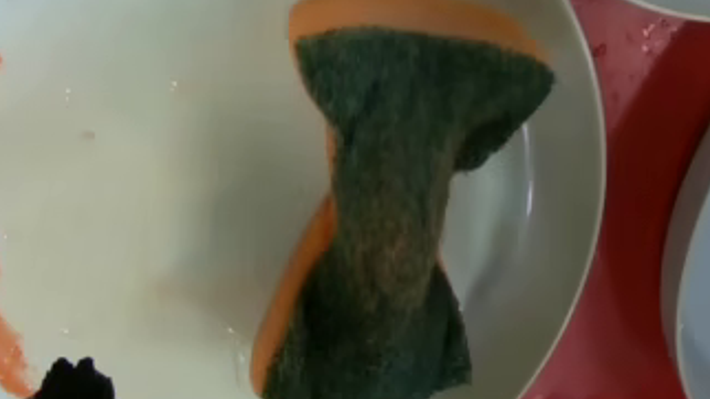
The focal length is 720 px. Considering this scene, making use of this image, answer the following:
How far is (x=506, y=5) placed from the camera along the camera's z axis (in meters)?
0.155

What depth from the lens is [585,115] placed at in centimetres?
16.4

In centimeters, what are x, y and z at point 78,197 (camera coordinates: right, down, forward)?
(-5.9, -0.1, 16.3)

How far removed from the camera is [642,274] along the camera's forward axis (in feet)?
0.703

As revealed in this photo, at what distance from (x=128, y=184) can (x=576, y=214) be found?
0.107 metres

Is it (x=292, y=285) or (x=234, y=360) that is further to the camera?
(x=234, y=360)

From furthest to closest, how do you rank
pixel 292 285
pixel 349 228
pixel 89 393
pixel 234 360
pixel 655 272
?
pixel 655 272 > pixel 234 360 > pixel 292 285 > pixel 349 228 > pixel 89 393

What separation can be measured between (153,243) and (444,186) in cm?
7.1

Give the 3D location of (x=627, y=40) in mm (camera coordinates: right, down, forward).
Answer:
(72, -42, 179)

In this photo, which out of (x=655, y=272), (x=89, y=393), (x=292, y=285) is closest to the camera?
(x=89, y=393)

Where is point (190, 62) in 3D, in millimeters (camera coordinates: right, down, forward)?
(-35, -29, 156)

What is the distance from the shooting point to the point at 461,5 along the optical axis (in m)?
0.157

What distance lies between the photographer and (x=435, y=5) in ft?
0.511

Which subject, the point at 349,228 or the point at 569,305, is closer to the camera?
the point at 349,228

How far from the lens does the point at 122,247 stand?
0.170 metres

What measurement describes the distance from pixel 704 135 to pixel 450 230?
81 millimetres

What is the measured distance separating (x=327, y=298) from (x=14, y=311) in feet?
0.237

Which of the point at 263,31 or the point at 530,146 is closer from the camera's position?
the point at 263,31

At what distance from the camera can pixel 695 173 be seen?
19.6 cm

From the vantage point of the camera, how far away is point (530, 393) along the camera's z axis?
0.223 meters

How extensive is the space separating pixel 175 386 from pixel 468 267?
82 mm

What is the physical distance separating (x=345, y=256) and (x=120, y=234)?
2.14 inches

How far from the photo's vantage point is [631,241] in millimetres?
208
